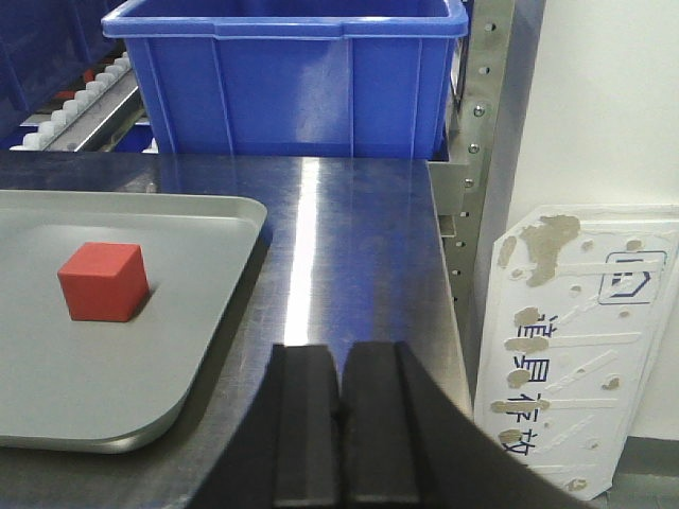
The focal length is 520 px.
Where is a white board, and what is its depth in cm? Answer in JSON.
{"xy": [577, 338], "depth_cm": 88.3}
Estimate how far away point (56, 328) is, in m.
0.323
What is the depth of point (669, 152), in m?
0.749
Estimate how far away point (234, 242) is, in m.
0.410
